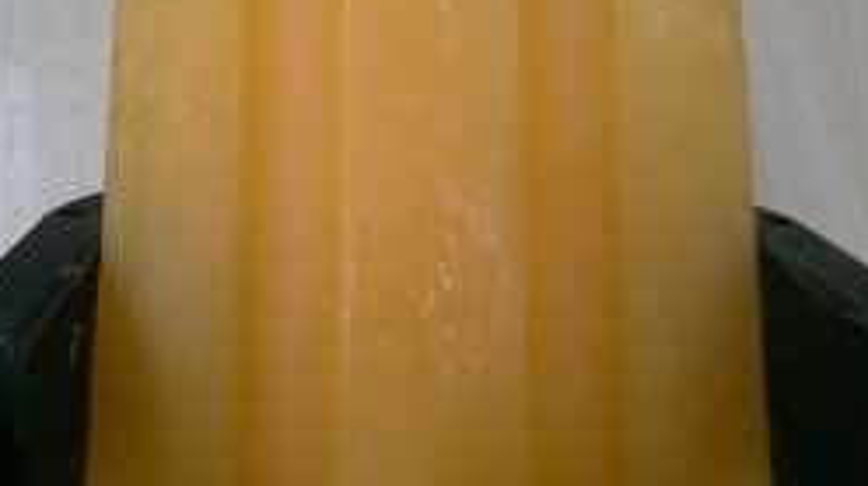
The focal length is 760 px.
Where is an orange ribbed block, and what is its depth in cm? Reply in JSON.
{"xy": [432, 382], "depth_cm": 7.2}
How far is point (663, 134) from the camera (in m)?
0.077
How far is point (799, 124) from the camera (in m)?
0.236
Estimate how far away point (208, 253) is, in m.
0.075
